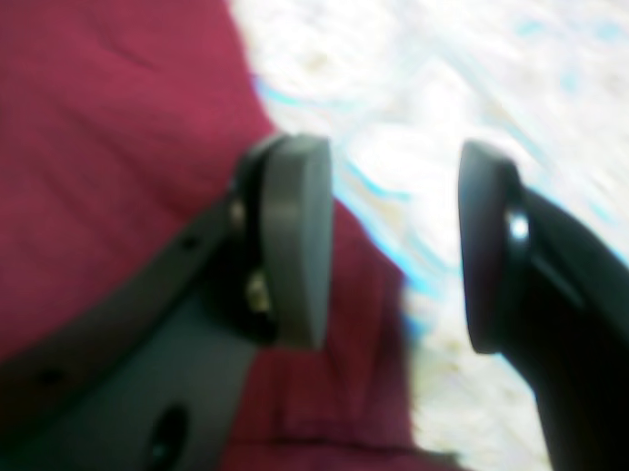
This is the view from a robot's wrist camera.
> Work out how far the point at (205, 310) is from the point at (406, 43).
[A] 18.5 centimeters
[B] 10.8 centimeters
A
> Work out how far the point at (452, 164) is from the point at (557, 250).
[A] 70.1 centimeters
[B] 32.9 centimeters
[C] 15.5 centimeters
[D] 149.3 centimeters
C
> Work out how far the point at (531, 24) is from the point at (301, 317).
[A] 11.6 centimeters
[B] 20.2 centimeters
B
